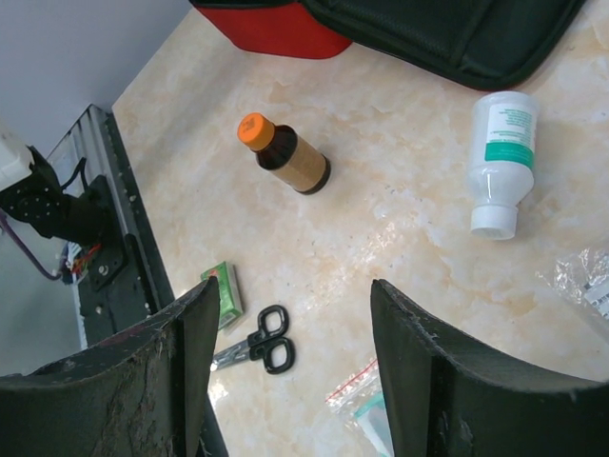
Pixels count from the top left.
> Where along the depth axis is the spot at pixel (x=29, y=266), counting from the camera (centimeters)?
approximately 70.4 centimetres
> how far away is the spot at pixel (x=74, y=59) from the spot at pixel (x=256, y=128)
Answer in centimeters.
approximately 56.5 centimetres
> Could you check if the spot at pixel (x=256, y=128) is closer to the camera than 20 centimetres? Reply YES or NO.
NO
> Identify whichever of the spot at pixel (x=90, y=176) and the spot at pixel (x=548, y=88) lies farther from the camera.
the spot at pixel (x=90, y=176)
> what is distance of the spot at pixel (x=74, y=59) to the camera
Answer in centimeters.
approximately 71.8 centimetres
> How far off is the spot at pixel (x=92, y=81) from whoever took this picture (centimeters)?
approximately 75.8 centimetres
